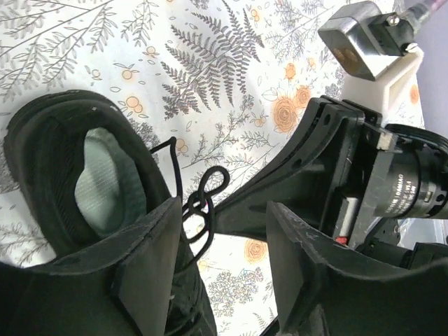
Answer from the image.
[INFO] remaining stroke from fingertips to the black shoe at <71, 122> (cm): 3
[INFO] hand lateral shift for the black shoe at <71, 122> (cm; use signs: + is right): -7
